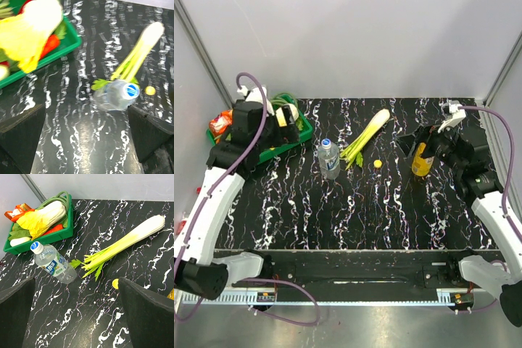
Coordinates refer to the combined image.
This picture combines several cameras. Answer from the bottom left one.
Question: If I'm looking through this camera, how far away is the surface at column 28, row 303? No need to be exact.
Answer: 5 in

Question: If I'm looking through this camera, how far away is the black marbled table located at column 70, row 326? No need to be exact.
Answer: 17 in

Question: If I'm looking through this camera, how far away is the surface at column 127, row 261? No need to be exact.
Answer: 19 in

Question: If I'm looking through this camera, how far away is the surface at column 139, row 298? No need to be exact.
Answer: 4 in

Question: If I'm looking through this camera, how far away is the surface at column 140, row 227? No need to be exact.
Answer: 19 in

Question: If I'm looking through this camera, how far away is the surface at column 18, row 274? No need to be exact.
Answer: 25 in

